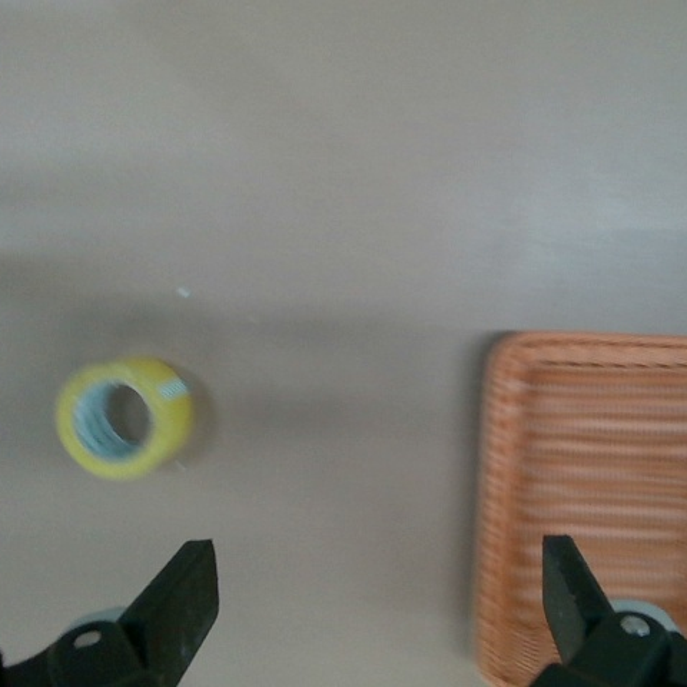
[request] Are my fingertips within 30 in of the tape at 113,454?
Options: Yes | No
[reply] Yes
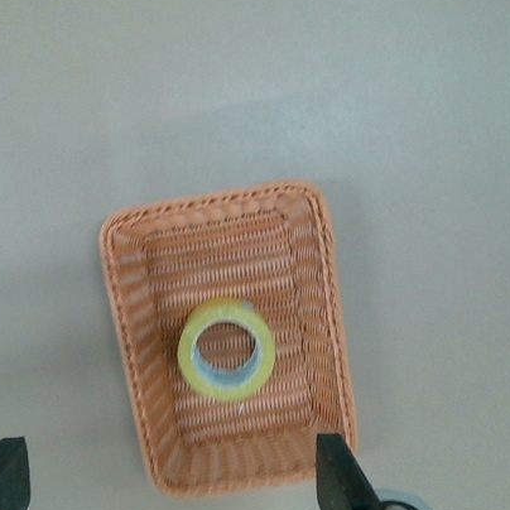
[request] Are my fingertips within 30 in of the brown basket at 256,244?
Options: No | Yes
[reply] Yes
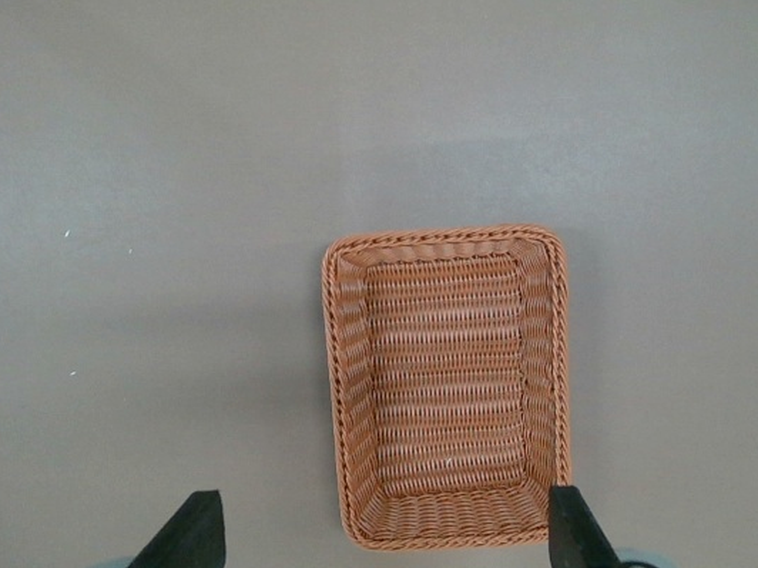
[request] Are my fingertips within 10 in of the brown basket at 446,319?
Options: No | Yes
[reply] No
